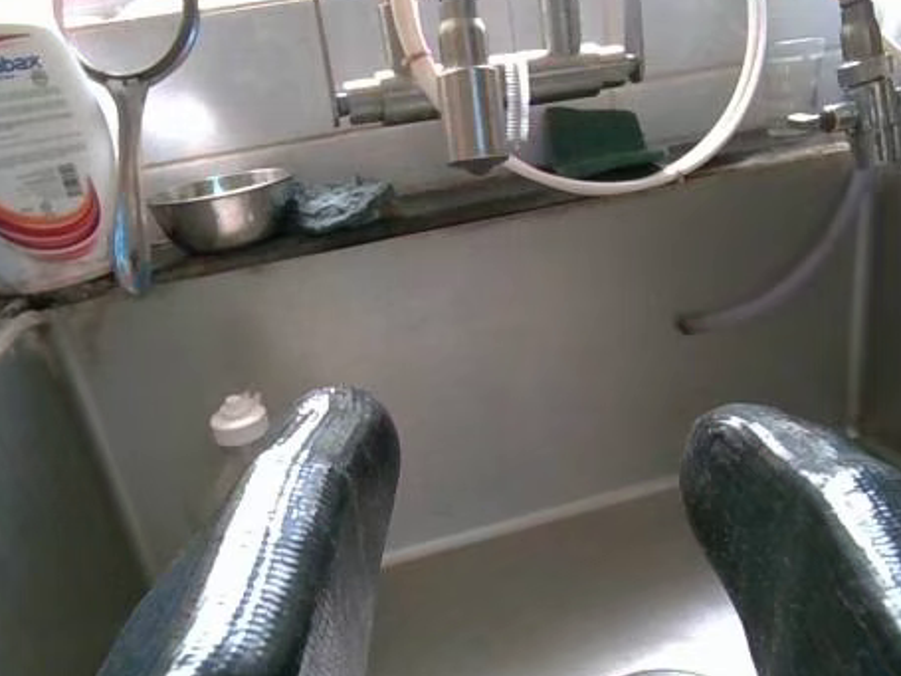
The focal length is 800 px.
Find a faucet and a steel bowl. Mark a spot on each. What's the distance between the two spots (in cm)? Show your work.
Faucet: at (565, 70), depth: about 48.7 cm
Steel bowl: at (222, 213), depth: about 45.3 cm
Difference in the image plane: about 21.9 cm
Depth difference = 48.7 - 45.3 = 3.4 cm
Distance = sqrt(difference in the image plane^2 + depth difference^2) = sqrt(21.9^2 + 3.4^2) = 22.2 cm
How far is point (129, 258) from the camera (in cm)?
45.2
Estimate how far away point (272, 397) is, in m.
0.505
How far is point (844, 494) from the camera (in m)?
0.072
